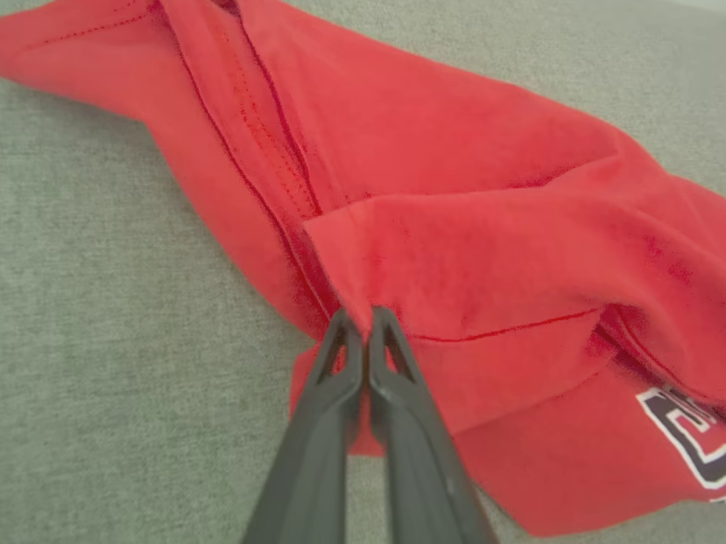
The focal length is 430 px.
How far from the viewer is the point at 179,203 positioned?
130mm

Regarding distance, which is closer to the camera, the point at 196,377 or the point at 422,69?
the point at 196,377

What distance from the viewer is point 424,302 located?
0.420 ft

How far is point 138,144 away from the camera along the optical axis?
132 mm

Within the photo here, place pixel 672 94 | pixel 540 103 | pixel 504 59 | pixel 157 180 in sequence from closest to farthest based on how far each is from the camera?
pixel 157 180 < pixel 540 103 < pixel 504 59 < pixel 672 94

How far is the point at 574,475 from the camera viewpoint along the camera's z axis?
0.13 m

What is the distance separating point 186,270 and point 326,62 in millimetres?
95

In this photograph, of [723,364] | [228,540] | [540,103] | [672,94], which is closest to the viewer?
[228,540]

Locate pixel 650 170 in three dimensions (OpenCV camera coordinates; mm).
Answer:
(111, -39, 169)

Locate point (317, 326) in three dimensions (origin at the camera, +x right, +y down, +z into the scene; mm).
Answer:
(-13, 16, 126)

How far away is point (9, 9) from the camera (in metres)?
0.13

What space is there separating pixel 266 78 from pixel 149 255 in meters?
0.08

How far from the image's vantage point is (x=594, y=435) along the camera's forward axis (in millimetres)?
131

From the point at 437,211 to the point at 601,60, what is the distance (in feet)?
0.65

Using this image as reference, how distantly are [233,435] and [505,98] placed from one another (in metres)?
0.16

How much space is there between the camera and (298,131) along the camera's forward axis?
0.15 m

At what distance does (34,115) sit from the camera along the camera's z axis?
0.404ft

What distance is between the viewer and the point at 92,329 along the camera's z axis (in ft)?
0.36

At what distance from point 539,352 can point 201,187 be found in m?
0.11

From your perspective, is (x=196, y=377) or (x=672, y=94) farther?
(x=672, y=94)

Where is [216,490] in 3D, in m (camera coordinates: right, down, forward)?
(-0.039, 0.058, 0.107)

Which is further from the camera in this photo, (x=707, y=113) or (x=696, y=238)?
(x=707, y=113)

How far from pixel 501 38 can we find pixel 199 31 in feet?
0.51
